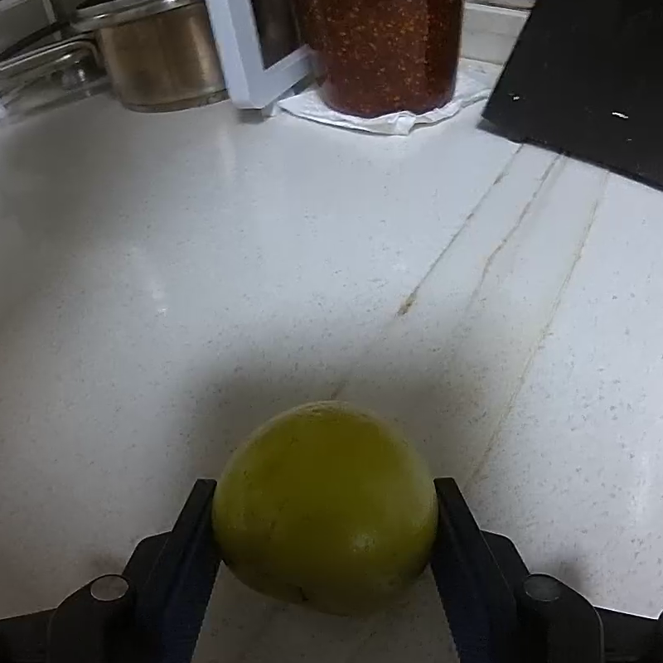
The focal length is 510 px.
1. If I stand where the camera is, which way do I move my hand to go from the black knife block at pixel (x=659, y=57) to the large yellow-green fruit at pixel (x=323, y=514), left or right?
Left
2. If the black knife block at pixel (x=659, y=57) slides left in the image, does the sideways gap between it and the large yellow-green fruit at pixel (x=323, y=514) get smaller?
Yes
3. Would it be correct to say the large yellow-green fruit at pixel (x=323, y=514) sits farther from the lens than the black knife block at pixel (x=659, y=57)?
No
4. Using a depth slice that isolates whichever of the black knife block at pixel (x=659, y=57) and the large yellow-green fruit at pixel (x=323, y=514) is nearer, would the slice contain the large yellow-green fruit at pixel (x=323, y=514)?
Yes
